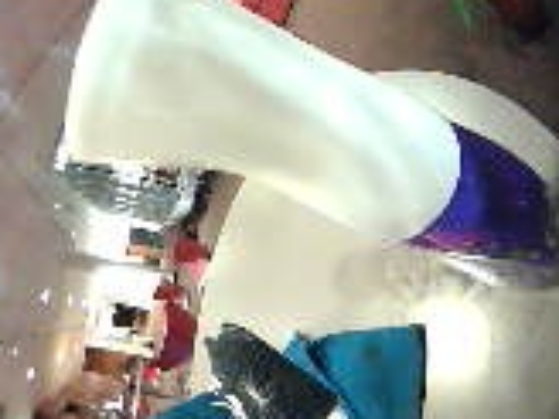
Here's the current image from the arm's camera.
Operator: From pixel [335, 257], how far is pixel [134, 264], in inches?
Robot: 214.4
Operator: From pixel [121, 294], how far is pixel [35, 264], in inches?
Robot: 83.6
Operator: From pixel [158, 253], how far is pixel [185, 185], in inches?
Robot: 68.7
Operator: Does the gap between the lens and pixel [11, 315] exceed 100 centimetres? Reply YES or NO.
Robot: YES
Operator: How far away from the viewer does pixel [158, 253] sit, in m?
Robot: 4.896
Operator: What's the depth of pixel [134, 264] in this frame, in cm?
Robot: 470.5
